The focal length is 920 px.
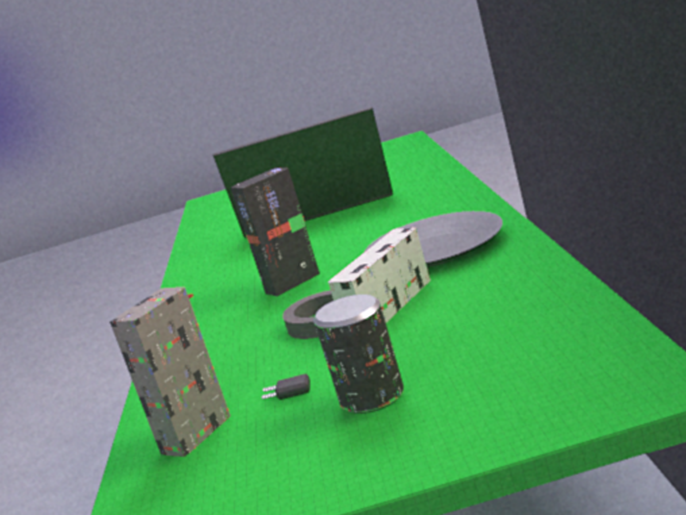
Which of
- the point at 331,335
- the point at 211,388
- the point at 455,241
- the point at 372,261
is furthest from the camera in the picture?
the point at 455,241

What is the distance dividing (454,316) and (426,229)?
1.178 feet

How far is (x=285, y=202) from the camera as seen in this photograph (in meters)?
1.43

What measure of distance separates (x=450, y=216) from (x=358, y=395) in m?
0.59

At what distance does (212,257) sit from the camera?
1.76 m

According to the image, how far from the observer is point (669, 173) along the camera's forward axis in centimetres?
139.5

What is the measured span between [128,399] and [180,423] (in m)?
0.23

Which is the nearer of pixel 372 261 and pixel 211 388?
pixel 211 388

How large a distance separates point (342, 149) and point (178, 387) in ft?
2.72

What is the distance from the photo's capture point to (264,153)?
1.72 m

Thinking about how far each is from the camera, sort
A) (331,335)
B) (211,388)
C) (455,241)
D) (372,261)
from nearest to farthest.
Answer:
(331,335) < (211,388) < (372,261) < (455,241)

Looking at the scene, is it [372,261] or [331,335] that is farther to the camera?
[372,261]

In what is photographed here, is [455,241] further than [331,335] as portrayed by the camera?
Yes

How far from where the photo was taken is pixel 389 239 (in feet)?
4.16

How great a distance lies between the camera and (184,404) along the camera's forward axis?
3.319 feet

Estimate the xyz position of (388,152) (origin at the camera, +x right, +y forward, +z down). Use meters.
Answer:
(0.109, 2.216, -0.253)

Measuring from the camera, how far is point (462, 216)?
58.72 inches

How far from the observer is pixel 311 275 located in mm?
1468

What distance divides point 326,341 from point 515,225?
1.857ft

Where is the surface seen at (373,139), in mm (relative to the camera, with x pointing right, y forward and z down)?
(57, 1738, -221)

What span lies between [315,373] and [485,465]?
336mm

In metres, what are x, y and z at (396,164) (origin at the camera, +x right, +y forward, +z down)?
(0.119, 2.069, -0.209)

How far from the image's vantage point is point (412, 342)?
1.13 metres
